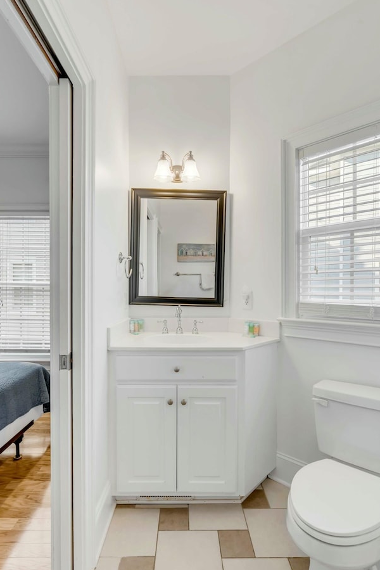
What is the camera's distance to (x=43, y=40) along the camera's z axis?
118 cm

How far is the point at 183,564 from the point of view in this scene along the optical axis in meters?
1.52

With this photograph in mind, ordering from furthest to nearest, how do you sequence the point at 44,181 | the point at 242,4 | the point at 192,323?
the point at 44,181 → the point at 192,323 → the point at 242,4

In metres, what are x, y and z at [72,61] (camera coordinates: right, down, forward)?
(-0.43, -0.82, 1.29)

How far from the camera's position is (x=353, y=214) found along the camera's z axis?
6.18 ft

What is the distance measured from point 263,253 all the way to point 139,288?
865 mm

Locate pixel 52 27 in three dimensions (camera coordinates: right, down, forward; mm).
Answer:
(-429, -804, 1100)

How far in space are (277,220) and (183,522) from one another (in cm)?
176

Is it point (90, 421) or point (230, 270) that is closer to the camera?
point (90, 421)

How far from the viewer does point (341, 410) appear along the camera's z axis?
5.44 feet

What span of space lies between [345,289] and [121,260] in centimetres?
130

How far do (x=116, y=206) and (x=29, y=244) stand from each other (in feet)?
6.58

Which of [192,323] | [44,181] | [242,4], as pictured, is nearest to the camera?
[242,4]

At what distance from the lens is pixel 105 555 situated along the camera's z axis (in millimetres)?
1565

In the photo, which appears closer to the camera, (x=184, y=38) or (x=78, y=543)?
(x=78, y=543)

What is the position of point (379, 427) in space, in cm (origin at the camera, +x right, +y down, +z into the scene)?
(83, 62, 154)

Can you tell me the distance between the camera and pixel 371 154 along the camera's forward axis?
182 cm

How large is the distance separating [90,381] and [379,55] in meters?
2.08

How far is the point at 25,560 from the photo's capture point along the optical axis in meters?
1.56

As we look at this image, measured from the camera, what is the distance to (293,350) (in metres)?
2.10

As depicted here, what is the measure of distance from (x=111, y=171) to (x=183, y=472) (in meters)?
1.67

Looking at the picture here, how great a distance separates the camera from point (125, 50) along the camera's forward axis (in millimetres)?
2183

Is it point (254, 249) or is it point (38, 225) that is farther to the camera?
point (38, 225)
